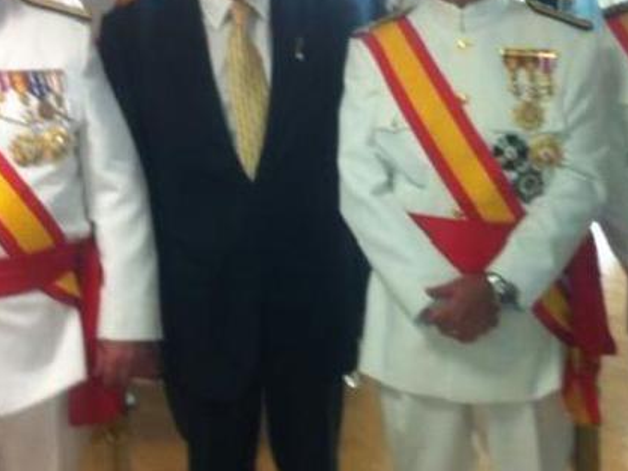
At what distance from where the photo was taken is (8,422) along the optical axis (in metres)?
2.10

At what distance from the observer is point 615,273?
5397 mm

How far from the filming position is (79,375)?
2.10 m

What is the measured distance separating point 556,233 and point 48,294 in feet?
2.77

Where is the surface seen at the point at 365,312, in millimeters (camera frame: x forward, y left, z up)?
(2245, -94, -141)

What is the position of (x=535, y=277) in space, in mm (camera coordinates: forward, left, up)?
(1952, -356, -68)

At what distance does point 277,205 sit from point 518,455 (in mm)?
603

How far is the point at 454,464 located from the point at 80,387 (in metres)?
0.66

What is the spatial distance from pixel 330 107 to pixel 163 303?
46cm

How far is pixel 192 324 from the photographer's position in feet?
7.19

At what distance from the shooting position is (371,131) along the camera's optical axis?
2.10 meters

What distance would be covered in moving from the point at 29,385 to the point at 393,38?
843mm

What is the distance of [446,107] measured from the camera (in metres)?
2.04

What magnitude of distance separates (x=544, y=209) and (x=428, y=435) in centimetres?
45

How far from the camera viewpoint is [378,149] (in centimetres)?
210

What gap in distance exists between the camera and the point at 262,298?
2193mm

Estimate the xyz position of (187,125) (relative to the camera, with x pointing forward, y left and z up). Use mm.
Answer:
(2128, 216, 188)

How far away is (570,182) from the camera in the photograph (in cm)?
200
